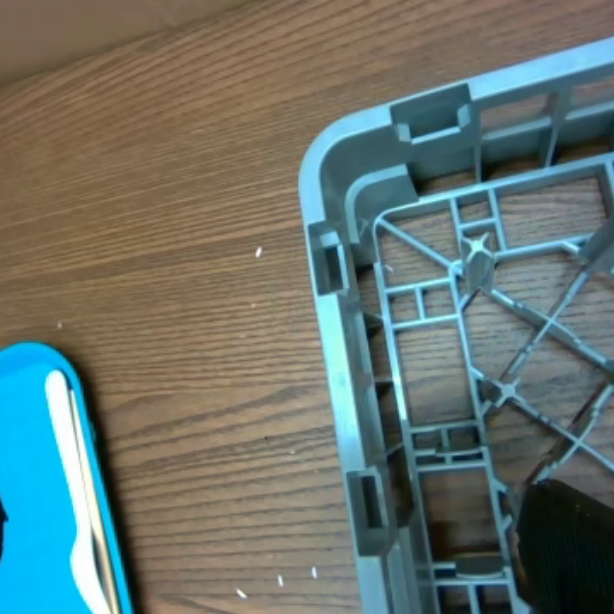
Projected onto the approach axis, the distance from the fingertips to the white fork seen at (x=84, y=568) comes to 0.163 m.
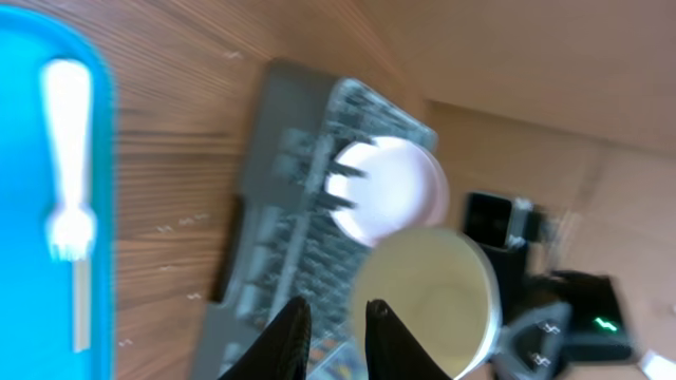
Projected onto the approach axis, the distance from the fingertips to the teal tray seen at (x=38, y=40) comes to 0.167 m.
